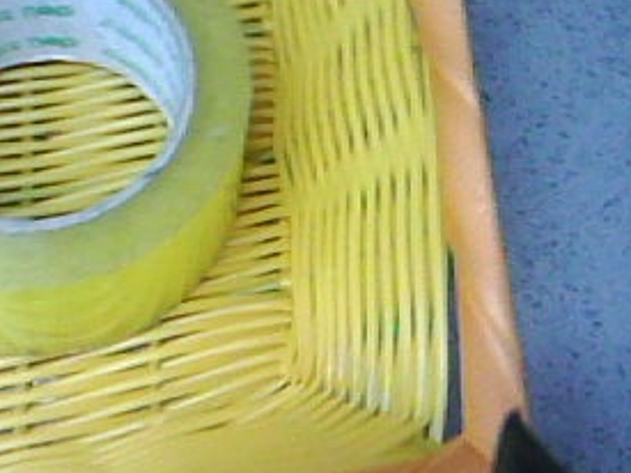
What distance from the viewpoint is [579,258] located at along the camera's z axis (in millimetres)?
334

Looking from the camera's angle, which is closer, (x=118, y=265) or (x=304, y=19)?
(x=118, y=265)

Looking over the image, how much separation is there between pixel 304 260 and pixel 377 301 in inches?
1.34

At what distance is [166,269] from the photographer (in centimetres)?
27.8

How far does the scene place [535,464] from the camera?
4.36 inches

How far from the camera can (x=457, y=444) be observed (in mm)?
247

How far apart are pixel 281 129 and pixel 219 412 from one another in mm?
88

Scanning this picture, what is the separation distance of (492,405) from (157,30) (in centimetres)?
13.1

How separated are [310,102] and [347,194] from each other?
0.04 meters

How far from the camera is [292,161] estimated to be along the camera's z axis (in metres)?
0.32

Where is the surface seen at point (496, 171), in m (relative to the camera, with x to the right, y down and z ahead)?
(0.053, -0.019, 0.343)

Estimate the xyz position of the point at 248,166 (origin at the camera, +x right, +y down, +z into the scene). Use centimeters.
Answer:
(-1.9, -2.1, 33.2)

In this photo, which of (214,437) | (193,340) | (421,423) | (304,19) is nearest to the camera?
(421,423)

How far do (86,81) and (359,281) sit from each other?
0.371 ft

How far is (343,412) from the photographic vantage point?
0.901 feet

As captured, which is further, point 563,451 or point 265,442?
point 563,451

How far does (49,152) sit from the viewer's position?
0.33 meters

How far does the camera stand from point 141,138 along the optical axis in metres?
0.33

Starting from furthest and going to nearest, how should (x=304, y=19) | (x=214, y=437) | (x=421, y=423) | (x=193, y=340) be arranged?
(x=304, y=19)
(x=193, y=340)
(x=214, y=437)
(x=421, y=423)

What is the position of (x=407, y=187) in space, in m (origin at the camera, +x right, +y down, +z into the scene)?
(0.022, -0.012, 0.282)

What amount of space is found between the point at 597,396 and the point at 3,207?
0.569 feet

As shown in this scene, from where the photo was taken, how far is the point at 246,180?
331 millimetres
